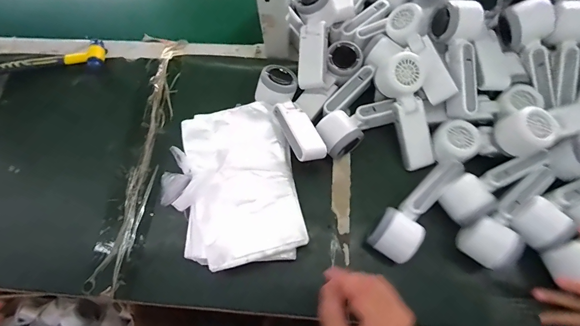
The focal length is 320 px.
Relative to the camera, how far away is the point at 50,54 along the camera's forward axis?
0.591 metres

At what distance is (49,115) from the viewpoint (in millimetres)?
567

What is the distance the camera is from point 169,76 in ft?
1.839

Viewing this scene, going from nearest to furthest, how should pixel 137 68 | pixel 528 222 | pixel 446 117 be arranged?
pixel 528 222 → pixel 446 117 → pixel 137 68

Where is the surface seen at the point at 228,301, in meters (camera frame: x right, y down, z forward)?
(-0.085, 0.189, 0.441)

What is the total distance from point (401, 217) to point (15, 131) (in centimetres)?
65.7

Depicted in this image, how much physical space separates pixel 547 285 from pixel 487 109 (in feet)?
0.822

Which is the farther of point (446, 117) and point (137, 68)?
point (137, 68)

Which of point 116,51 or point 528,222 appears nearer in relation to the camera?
point 528,222

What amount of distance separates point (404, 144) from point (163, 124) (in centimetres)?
38.3

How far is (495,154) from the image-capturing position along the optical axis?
46.5 centimetres

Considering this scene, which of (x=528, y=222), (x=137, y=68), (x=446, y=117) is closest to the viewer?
(x=528, y=222)

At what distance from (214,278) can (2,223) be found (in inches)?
15.84

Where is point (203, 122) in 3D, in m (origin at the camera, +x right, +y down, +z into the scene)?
(-0.128, -0.060, 0.476)

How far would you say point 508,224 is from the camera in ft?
1.405

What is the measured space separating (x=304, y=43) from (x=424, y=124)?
218 mm

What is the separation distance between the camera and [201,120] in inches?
18.81

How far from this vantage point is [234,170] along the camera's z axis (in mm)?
446

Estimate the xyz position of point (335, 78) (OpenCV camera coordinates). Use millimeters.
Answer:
(72, -135, 513)

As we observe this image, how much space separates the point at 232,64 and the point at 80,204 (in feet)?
1.269

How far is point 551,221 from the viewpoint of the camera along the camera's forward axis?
0.407m

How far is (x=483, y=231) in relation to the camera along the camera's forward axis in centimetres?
40.6

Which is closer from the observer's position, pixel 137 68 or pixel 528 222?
pixel 528 222
